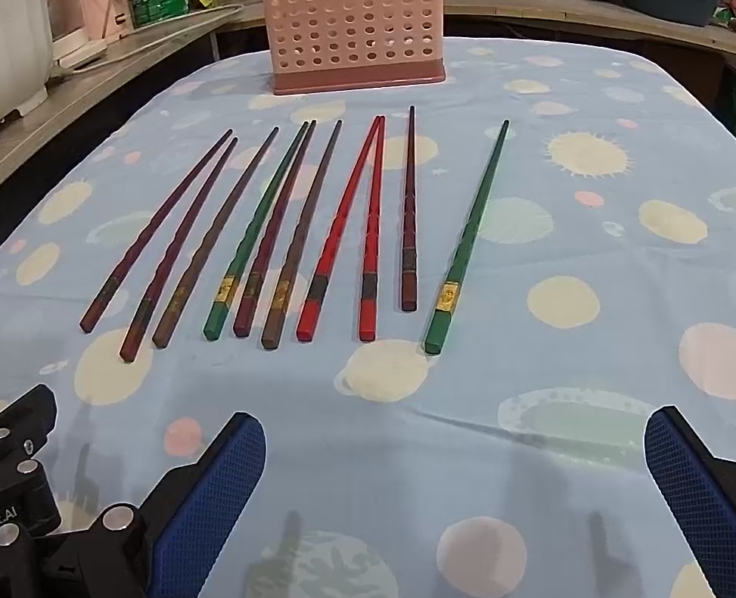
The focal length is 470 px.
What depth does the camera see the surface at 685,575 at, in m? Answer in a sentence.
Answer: In camera coordinates, the surface at 685,575 has a depth of 0.113 m.
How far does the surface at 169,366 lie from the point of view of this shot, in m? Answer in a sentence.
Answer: The picture puts the surface at 169,366 at a depth of 0.217 m.
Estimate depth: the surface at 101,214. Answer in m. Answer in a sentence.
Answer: From where the picture was taken, the surface at 101,214 is about 0.337 m away.
